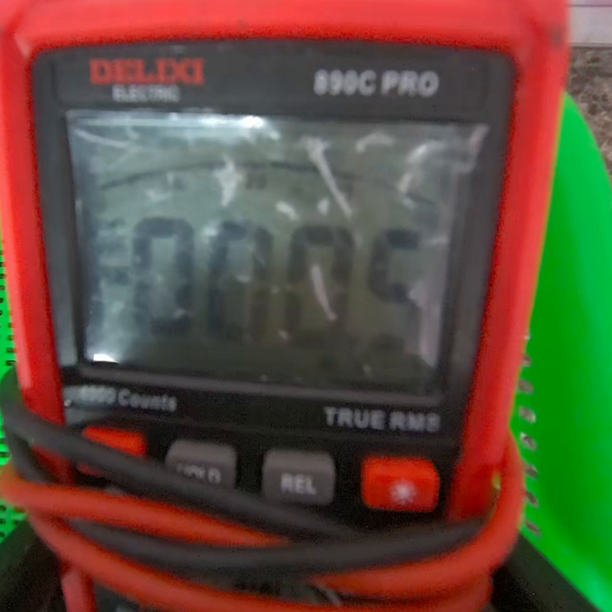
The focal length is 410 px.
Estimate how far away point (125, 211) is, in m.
0.063
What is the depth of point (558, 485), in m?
0.114
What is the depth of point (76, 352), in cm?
6.7
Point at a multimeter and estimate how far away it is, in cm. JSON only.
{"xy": [275, 161], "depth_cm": 5.9}
